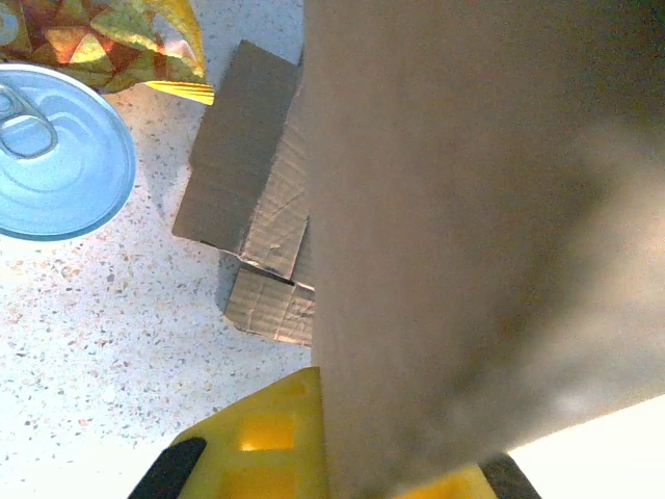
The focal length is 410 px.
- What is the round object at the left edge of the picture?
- It is a tin with a ring-pull lid.
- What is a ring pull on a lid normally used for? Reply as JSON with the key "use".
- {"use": "opening a can by hand"}
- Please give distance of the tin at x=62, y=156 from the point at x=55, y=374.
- approx. 12.7cm
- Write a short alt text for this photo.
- A gripper's view of a speckled surface with a pull-tab tin, a shiny packet and pieces of brown cardboard.
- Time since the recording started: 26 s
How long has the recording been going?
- 26 seconds
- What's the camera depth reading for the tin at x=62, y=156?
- approx. 17.7cm
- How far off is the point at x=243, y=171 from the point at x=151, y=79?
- approx. 8.4cm
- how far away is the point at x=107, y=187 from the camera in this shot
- approx. 18.9cm
